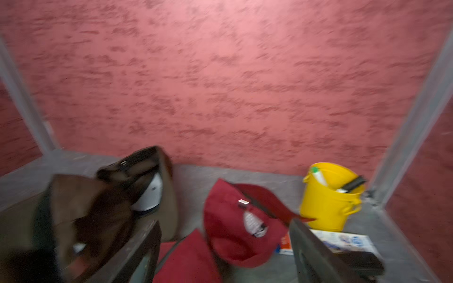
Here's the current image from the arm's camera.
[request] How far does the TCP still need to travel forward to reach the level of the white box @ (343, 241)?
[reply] 14.2 cm.
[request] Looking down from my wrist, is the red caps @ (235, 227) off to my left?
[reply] No.
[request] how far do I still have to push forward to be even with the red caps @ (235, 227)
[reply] 17.0 cm.
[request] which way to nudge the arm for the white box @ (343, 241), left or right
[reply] Right.
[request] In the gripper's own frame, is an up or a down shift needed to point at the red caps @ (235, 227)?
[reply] Down.
